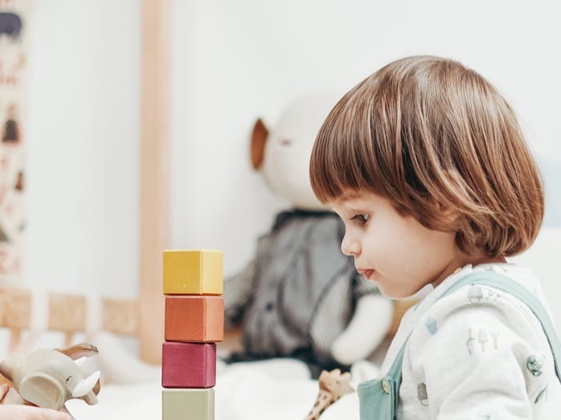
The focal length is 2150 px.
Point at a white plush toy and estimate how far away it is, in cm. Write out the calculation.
Location: (303, 261)
Edges: (284, 110), (318, 369)
Size in the image = sqrt((318 - 284)^2 + (369 - 110)^2) = 261 px
Actual size ≈ 36.2 cm
Distance from the camera = focal length * actual size / size in the image = 2150 * 36.2 / 261 = 298.2 cm
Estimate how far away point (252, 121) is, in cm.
313.7
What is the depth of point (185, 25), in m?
3.182
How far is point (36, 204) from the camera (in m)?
3.288
